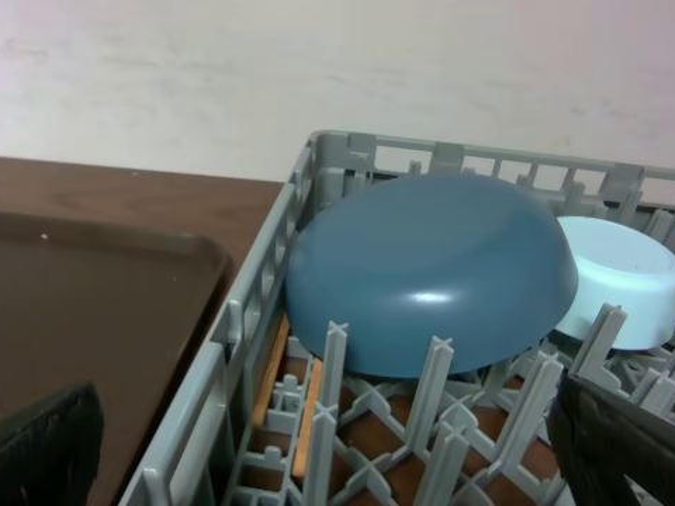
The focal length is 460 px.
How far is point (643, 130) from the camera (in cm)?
55.6
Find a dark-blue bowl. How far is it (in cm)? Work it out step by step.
Position in the image: (432, 257)
Opposite edges: (287, 292), (572, 257)
Apparent size = √((572 - 287)² + (292 - 257)²) = 287 px
True size ≈ 17.6 cm
Depth = focal length · true size / apparent size = 460 · 17.6 / 287 = 28.2 cm
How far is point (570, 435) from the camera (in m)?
0.087
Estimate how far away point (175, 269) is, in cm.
42.2
